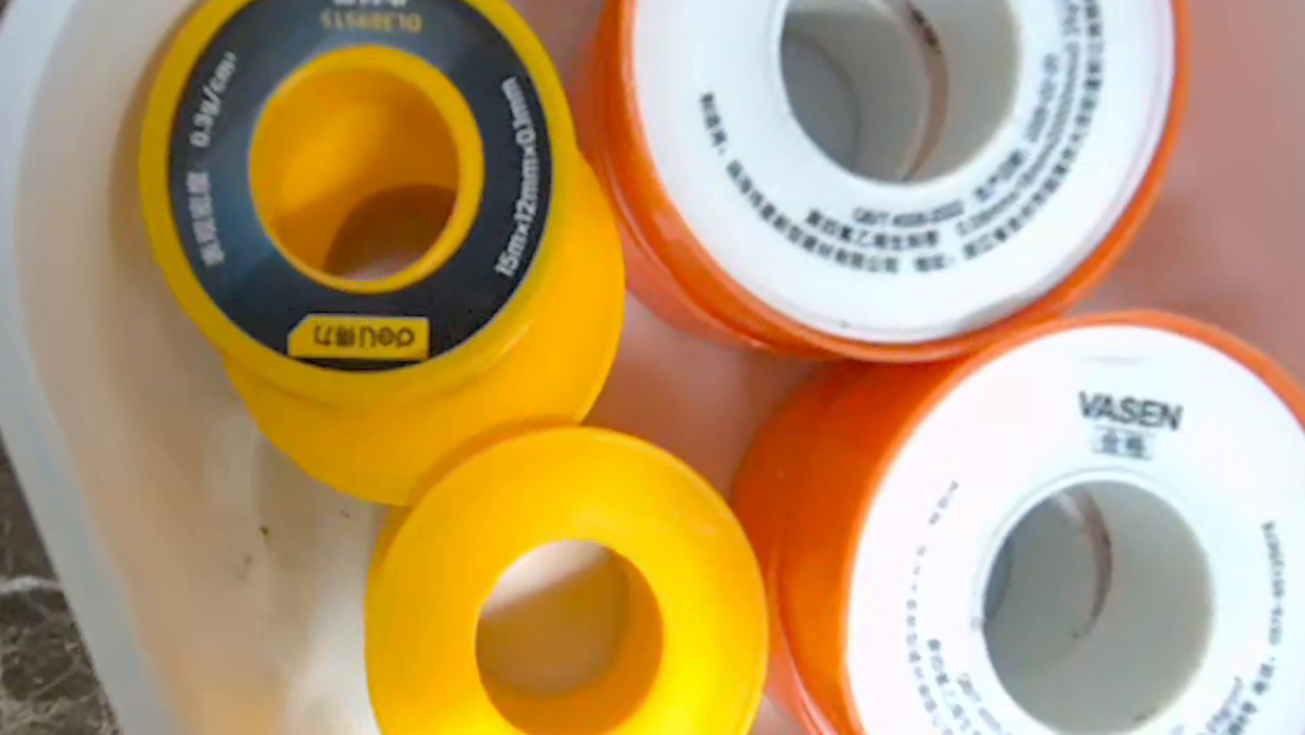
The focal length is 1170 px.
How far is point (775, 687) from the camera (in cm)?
18.5
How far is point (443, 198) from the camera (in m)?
0.16
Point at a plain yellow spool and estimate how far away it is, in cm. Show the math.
Pixel: (643, 732)
Endpoints: (365, 616), (764, 616)
Size in pixels = 764 − 365 = 399 px
Actual size ≈ 5.7 cm
Depth = focal length × actual size ÷ size in pixels = 1170 × 5.7 ÷ 399 = 16.7 cm
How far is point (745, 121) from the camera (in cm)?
14.5
